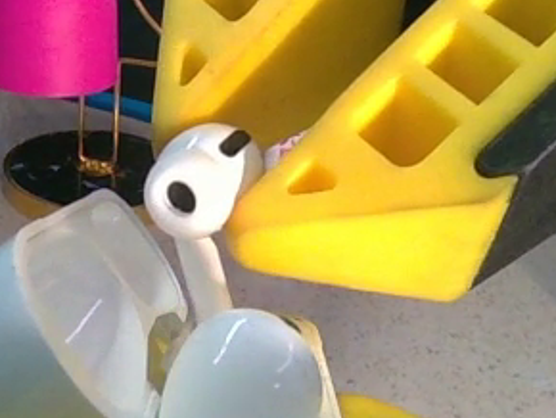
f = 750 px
> Answer this for the image: the lid at (45, 323) closer to the camera than pixel (14, 140)? (yes/no)
yes
> How far does pixel (353, 257) lie from the point of view of this shot (meters)? Digits only.
0.108
> Is pixel (463, 248) located more distant from the camera compared to pixel (48, 152)? (yes/no)
no
> What's the range from the camera to pixel (14, 165) (meters)? Digits only.
0.606
> Distance, pixel (14, 165) to the lid at (45, 323) (meters)? Digits only.
0.584
> How far is pixel (85, 33) from where the picture was taken (meters)? Digits only.
0.424
> How far into the scene is pixel (229, 409), counting from the camera (meters)? Digits only.
0.066
